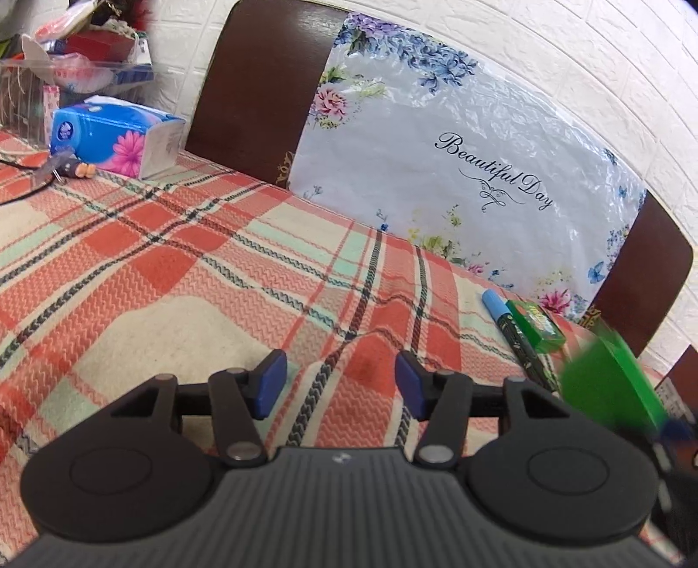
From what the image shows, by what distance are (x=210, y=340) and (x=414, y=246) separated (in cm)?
28.1

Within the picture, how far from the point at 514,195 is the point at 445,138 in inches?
4.35

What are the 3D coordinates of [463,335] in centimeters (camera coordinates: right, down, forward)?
(10.0, 4.3, 24.4)

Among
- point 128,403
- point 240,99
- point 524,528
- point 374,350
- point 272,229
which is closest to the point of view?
point 524,528

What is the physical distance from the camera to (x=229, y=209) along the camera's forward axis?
10.87 inches

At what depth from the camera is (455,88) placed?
1.025 ft

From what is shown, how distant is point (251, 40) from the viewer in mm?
327

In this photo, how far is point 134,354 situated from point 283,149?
327 millimetres

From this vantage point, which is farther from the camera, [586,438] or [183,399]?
[183,399]

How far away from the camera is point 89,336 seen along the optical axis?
11.9cm

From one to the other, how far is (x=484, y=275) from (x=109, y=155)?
18.24 inches

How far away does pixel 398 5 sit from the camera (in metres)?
0.292

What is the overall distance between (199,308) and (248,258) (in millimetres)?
66

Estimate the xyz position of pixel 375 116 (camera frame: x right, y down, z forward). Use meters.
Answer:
(0.043, -0.192, 0.344)

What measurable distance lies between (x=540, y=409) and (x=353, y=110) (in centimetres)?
36.2

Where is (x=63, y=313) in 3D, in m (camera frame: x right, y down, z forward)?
(-0.139, 0.016, 0.119)

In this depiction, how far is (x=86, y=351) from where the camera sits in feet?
0.369

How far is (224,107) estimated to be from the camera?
373 millimetres

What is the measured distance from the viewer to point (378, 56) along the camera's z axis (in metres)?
0.311

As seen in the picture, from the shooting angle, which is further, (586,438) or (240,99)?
(240,99)

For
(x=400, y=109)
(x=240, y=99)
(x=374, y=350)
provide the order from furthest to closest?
(x=240, y=99) → (x=400, y=109) → (x=374, y=350)

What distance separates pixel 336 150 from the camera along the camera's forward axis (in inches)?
14.64

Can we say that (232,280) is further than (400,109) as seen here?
No
